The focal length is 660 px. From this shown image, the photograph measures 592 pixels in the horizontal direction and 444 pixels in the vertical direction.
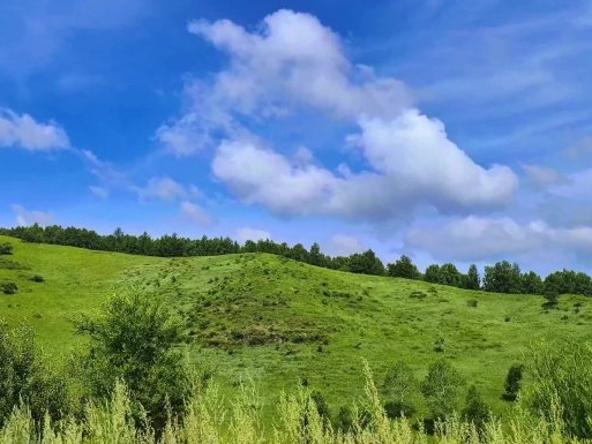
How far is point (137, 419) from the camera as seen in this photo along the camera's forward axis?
52215mm

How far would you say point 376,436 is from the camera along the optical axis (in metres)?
10.3

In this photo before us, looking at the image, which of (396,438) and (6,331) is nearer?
(396,438)

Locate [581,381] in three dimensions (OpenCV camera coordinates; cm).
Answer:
(2254, 1259, 5176)

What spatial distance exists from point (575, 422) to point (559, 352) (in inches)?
429

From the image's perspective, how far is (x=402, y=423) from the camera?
10.9 metres

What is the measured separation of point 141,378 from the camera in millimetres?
57607

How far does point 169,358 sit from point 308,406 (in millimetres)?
51552

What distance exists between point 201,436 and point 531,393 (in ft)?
156

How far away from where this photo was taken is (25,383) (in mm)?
56169

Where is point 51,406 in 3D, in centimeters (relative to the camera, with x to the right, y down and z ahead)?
(-2121, 1601, 5752)

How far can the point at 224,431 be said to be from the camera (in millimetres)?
13346

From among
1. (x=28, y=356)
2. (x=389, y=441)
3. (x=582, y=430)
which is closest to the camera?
(x=389, y=441)

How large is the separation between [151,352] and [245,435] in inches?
2045

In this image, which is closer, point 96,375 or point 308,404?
point 308,404

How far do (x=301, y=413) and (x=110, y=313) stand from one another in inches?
2073

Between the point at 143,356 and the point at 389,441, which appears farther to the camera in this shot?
the point at 143,356

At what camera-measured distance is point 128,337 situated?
60.1 meters

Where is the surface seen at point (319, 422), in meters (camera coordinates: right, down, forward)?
(0.39, 3.43, 11.25)

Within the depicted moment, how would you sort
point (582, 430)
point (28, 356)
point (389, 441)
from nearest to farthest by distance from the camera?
1. point (389, 441)
2. point (582, 430)
3. point (28, 356)

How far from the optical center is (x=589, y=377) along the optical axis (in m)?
51.2

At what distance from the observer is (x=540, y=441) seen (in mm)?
10747

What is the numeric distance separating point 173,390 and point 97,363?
7.26 m
